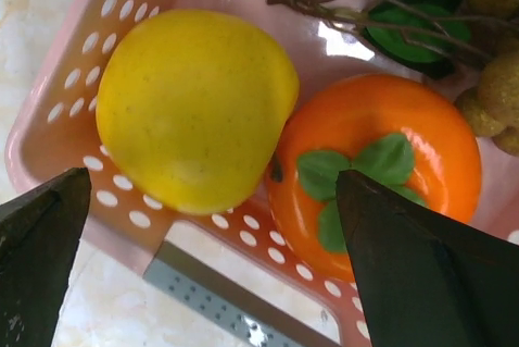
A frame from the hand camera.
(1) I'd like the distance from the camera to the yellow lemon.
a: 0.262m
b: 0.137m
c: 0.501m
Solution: b
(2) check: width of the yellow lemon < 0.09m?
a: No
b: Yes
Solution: b
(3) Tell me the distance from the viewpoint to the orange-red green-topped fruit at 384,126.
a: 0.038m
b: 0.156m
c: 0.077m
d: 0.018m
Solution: b
